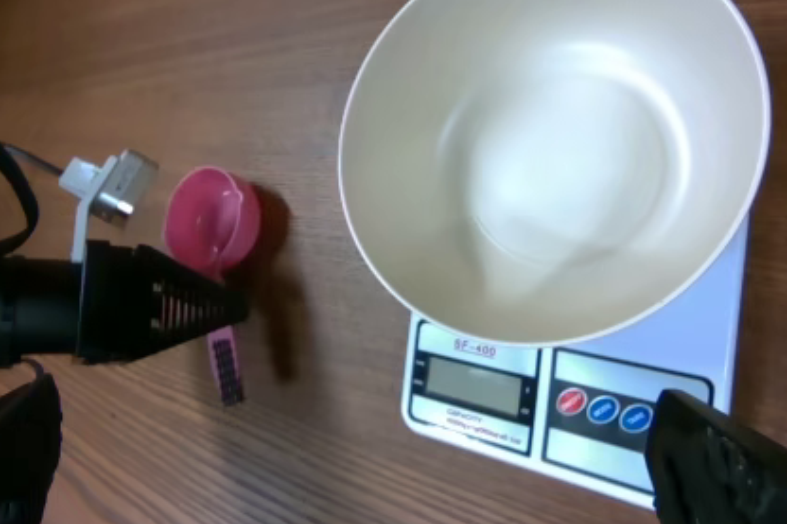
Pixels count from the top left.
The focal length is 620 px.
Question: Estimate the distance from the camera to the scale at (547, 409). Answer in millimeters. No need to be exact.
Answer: 292 mm.

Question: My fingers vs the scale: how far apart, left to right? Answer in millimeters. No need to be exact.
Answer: Right: 91 mm.

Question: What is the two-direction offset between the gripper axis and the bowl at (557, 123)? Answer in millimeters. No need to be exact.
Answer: Right: 98 mm, down: 23 mm.

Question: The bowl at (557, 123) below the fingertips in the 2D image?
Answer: No.

